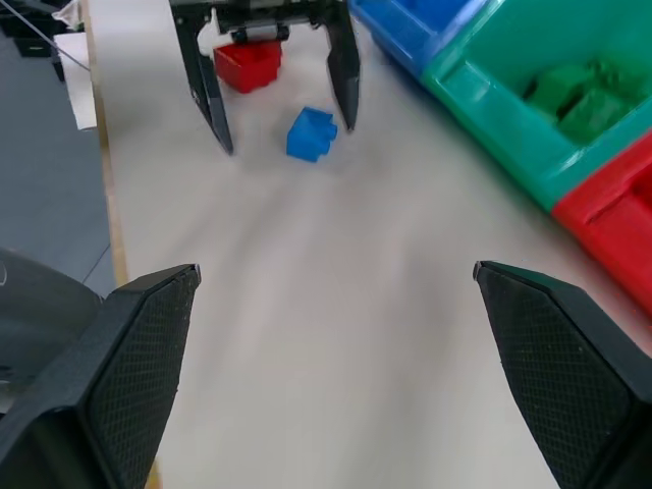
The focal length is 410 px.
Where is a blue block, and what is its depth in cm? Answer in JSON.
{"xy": [311, 134], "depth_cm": 23.1}
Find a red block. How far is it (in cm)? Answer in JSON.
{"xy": [248, 66], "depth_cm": 26.1}
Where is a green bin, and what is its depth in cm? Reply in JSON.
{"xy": [481, 75], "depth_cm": 23.3}
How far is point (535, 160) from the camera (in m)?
0.206
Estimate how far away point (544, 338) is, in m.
0.074
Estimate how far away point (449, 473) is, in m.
0.138
